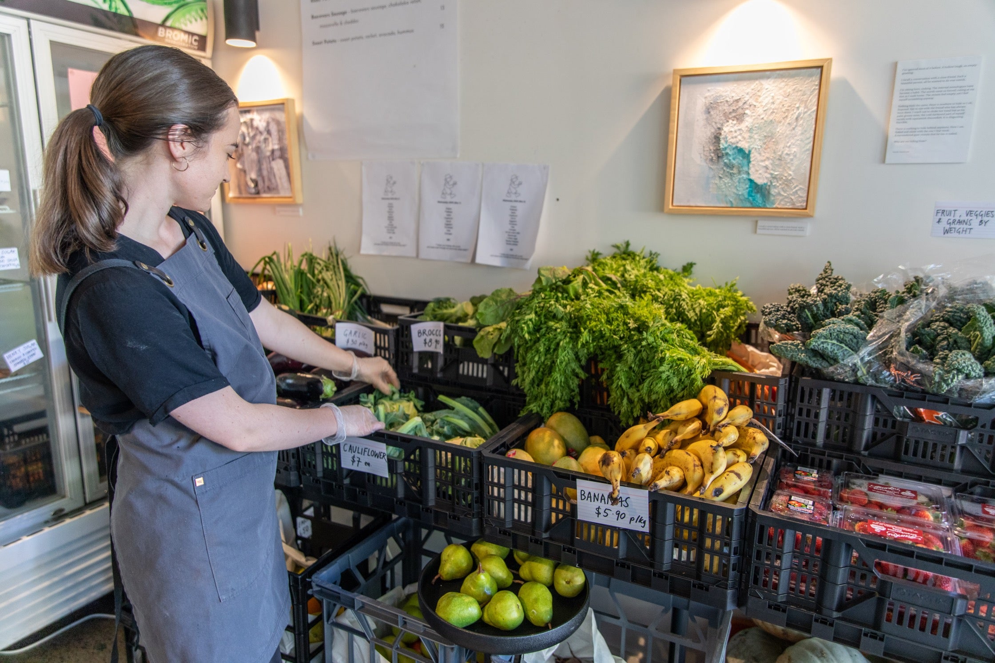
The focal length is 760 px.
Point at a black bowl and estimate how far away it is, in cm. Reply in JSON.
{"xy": [491, 634], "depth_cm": 151.9}
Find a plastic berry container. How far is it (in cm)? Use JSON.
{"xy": [904, 536], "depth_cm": 137.0}
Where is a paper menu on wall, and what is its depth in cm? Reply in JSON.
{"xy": [933, 110], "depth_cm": 180.0}
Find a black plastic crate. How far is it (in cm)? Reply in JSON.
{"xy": [619, 553], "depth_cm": 151.9}
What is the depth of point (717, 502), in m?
1.42
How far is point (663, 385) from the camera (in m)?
1.63
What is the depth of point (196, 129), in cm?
140.3
